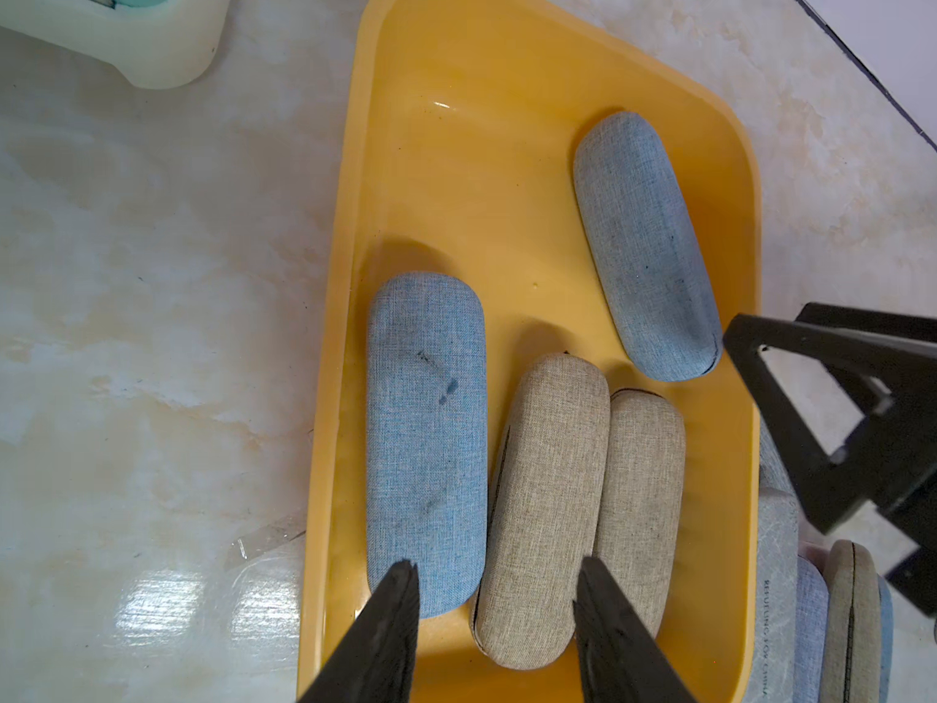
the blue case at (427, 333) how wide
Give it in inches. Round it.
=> around 2 in
